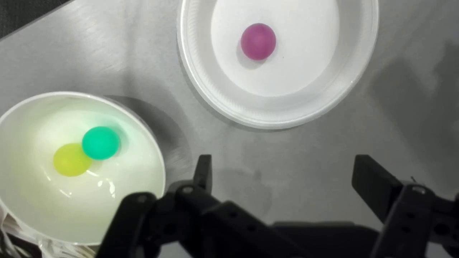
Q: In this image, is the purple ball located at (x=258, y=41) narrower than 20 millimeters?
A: No
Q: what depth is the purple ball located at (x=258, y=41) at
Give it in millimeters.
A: Approx. 278 millimeters
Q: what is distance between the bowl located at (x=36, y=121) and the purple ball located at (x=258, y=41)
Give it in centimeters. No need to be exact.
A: Approx. 25 centimeters
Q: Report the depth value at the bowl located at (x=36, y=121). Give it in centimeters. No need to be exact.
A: Approx. 28 centimeters
